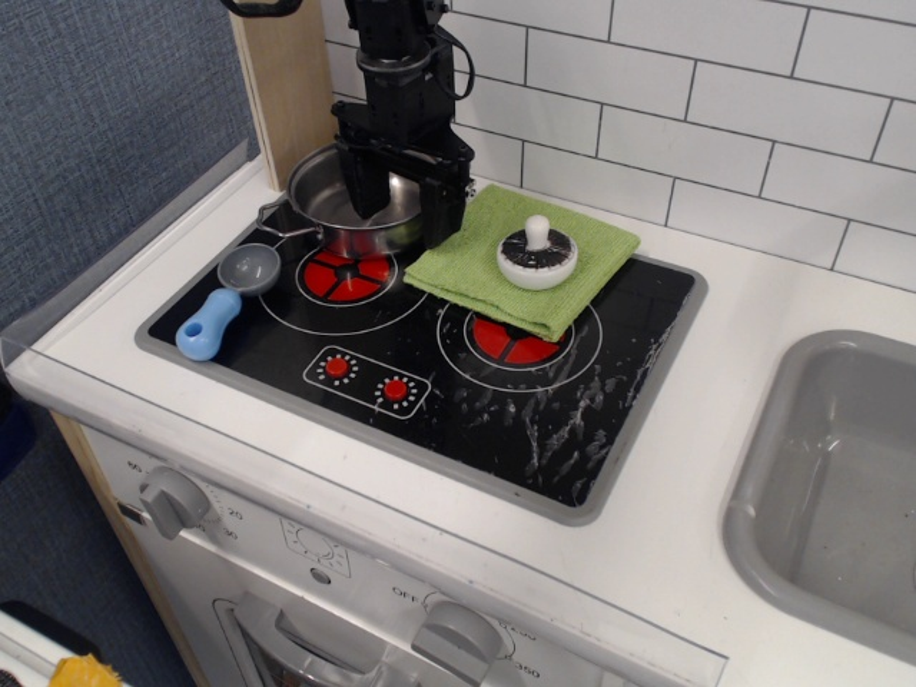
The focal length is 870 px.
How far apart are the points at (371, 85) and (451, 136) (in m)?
0.052
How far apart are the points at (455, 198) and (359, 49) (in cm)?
9.4
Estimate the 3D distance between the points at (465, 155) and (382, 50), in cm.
6.9
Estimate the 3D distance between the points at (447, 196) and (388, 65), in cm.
7.8
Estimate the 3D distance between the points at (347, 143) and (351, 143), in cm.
0.3
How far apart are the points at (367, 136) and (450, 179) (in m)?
0.071
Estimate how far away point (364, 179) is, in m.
0.529
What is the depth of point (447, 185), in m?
0.483
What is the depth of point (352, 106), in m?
0.515
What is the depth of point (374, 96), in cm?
47.5
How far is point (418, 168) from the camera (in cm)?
49.5
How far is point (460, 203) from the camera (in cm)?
51.1
